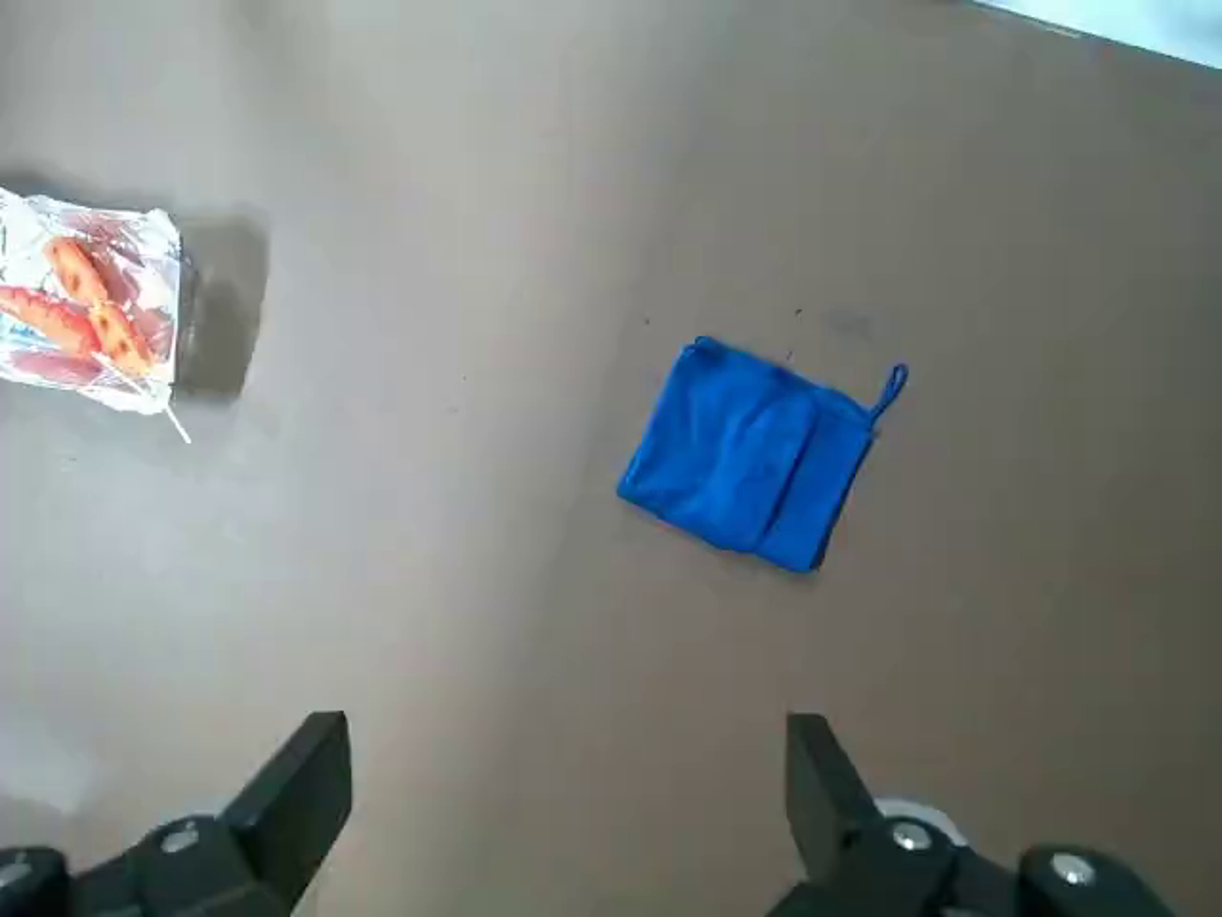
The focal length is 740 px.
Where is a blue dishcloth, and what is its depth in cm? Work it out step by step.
Location: (749, 457)
Endpoints: (664, 386), (852, 476)
Apparent size = sqrt((852 - 664)^2 + (476 - 386)^2) = 208 px
Actual size: about 16.9 cm
Depth = focal length * actual size / apparent size = 740 * 16.9 / 208 = 60.1 cm
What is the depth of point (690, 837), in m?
0.63
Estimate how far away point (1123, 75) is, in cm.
57.3
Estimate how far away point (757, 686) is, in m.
0.62
